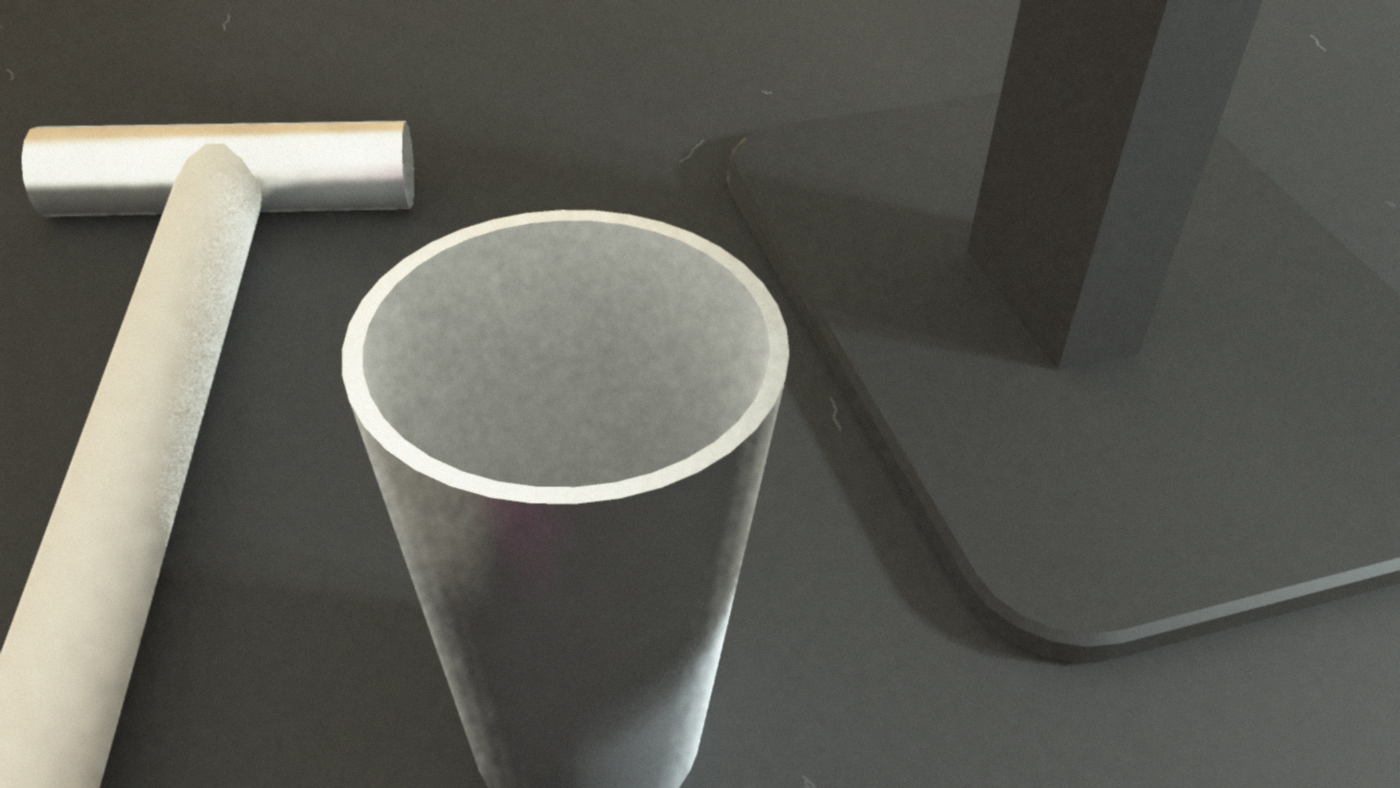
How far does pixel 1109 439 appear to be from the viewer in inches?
13.08

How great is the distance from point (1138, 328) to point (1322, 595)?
0.275 feet

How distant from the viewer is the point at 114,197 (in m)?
0.390

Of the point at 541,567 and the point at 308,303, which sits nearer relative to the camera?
the point at 541,567

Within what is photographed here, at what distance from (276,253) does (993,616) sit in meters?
0.236

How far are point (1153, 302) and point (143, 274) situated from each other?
0.268m

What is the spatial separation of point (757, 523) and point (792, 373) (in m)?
0.056

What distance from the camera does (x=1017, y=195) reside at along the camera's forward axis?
354mm

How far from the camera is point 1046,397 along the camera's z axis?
0.343 meters

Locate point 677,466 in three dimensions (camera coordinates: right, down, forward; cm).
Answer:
(-0.3, 1.0, 18.4)

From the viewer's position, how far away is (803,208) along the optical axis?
402mm

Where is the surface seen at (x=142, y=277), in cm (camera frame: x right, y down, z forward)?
(-14.9, -3.1, 34.8)

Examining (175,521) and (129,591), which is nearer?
(129,591)

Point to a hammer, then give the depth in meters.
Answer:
(151, 394), 0.312 meters

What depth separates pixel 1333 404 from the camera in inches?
13.57

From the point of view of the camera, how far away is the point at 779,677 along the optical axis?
288 mm

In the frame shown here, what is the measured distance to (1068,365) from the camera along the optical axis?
351 millimetres

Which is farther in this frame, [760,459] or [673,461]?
[673,461]
